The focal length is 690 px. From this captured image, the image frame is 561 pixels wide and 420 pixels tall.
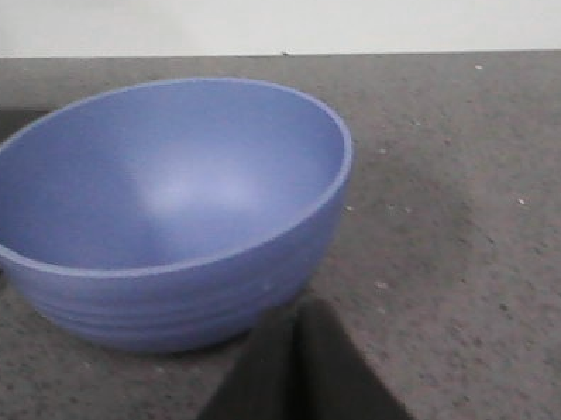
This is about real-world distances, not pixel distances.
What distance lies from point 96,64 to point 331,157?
1.065ft

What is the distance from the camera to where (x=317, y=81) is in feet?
1.612

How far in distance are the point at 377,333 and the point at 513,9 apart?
0.332m

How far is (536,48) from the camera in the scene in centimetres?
52.8

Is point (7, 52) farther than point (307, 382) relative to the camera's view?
Yes

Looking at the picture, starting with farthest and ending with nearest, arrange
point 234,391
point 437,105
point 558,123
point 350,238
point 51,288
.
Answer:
point 437,105
point 558,123
point 350,238
point 51,288
point 234,391

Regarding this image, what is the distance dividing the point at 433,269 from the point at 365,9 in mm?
275

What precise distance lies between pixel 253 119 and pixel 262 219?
4.9cm

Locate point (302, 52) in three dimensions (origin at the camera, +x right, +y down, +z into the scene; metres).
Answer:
(0.018, -0.126, 0.548)

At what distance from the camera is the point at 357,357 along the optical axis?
3.73 inches

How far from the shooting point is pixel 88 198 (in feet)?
1.087

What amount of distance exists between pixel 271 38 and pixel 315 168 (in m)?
0.269

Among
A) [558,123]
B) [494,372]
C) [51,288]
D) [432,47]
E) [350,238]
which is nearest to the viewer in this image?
[51,288]

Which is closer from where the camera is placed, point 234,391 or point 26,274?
point 234,391

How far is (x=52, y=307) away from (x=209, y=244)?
0.353ft

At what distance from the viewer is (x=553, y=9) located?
1.671ft

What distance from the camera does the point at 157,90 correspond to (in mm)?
337

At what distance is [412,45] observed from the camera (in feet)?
1.763

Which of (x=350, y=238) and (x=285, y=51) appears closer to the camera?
(x=350, y=238)

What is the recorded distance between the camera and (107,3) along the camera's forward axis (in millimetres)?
537

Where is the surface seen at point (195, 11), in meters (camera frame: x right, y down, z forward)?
(-0.067, -0.155, 0.535)

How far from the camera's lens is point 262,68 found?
0.519 meters

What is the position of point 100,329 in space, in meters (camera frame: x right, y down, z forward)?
(-0.060, 0.039, 0.236)
